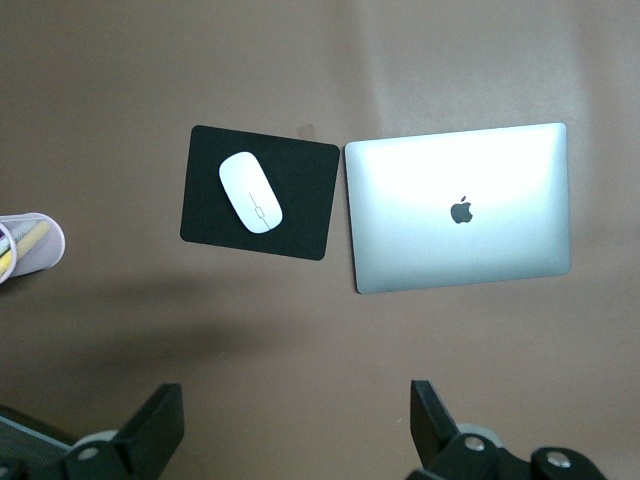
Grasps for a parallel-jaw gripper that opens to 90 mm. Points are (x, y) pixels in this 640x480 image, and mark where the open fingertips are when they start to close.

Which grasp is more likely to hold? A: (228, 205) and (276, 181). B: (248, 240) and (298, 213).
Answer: A

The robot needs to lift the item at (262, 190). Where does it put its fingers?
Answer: [[227, 205], [277, 181]]

